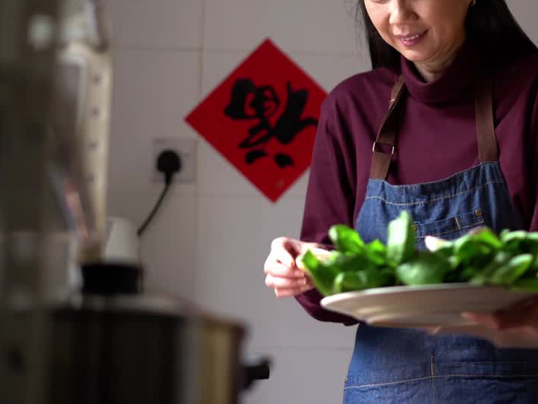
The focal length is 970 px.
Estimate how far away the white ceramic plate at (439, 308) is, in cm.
93.7
